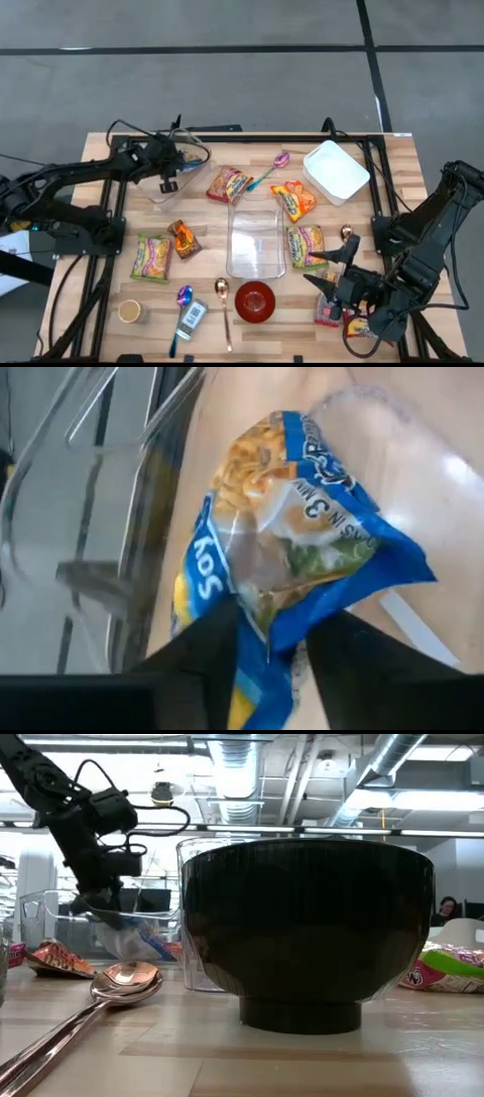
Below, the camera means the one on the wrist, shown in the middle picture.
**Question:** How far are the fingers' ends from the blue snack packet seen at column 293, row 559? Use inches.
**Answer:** About 1.1 inches from the blue snack packet seen at column 293, row 559.

